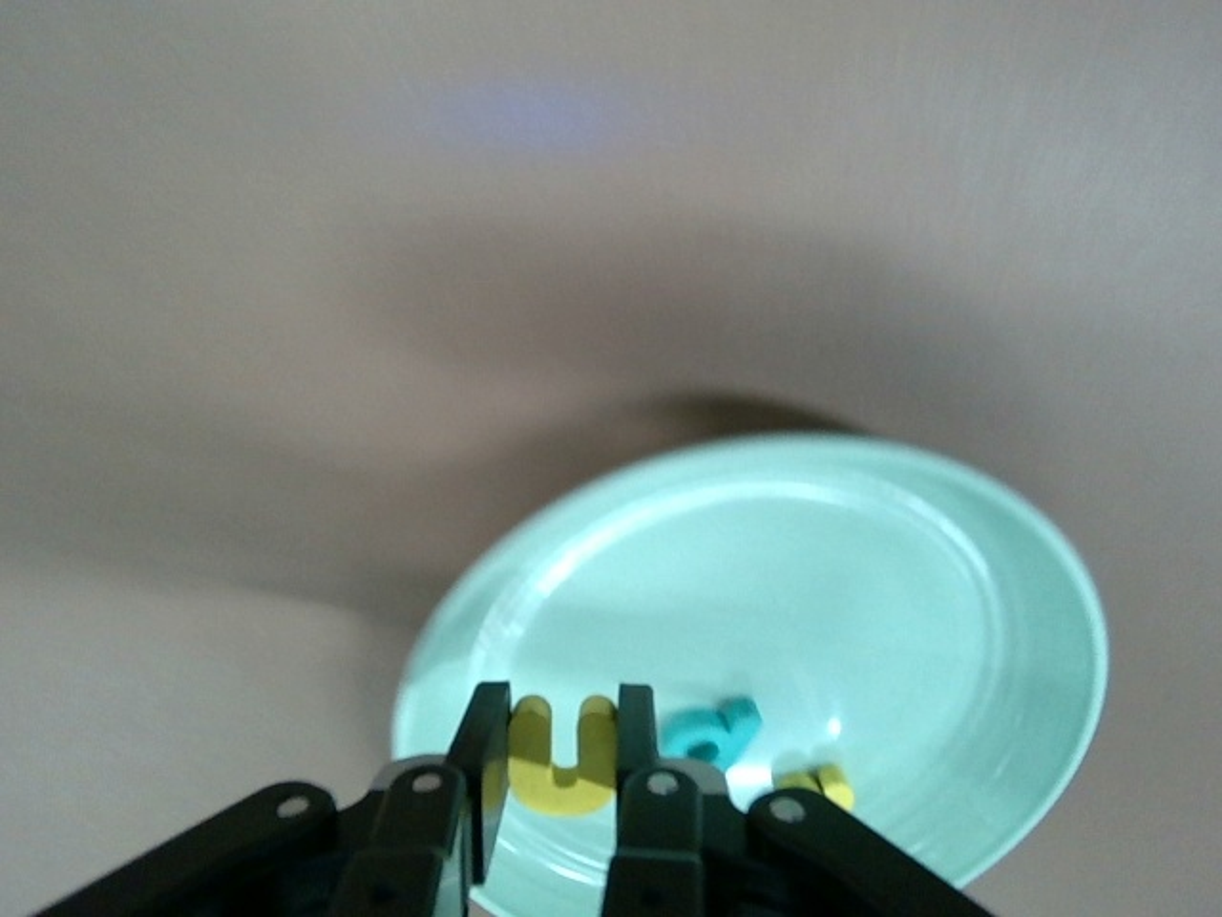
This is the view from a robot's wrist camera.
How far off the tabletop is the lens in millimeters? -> approximately 173 millimeters
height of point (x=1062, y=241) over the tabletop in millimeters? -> approximately 0 millimeters
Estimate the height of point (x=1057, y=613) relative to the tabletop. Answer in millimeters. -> approximately 21 millimeters
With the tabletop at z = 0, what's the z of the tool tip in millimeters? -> approximately 52 millimeters
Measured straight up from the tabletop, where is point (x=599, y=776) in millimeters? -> approximately 70 millimeters
